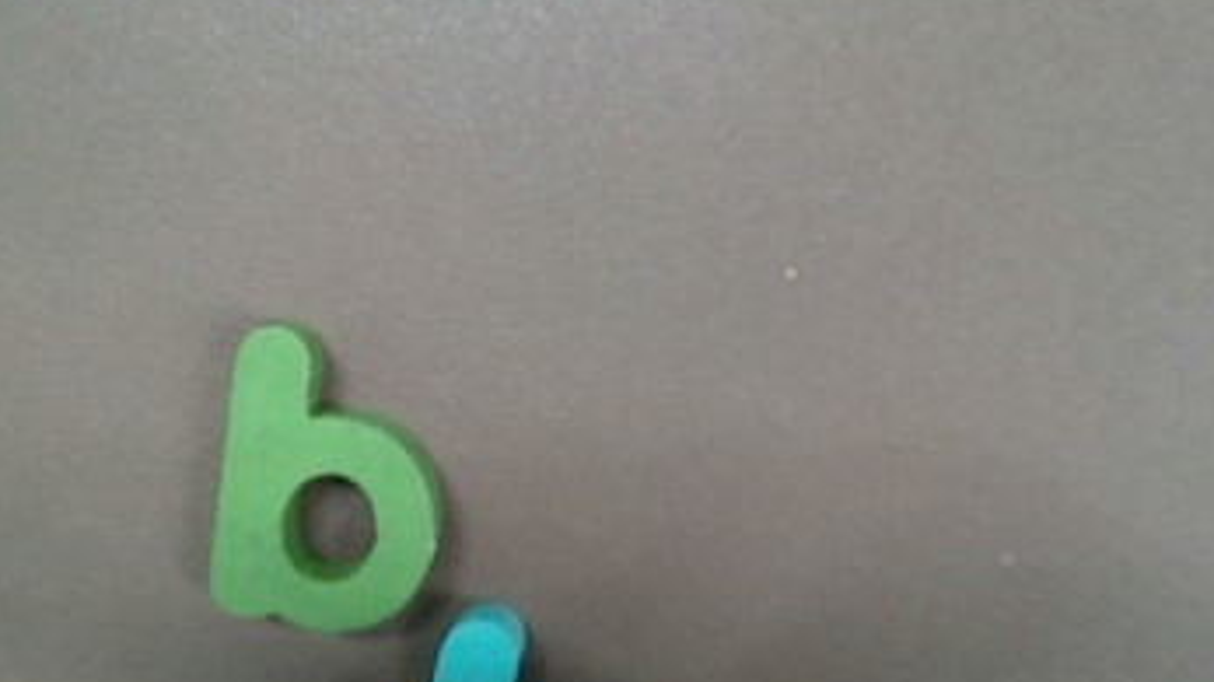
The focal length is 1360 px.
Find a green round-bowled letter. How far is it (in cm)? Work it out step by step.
Pixel: (288, 438)
Edges: (225, 469), (444, 493)
Apparent size = sqrt((444 - 225)**2 + (493 - 469)**2) = 220 px
Actual size ~ 2.4 cm
Distance from the camera = focal length * actual size / apparent size = 1360 * 2.4 / 220 = 14.8 cm
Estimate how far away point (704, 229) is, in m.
0.153
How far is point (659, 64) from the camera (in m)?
0.152
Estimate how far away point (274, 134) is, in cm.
15.3
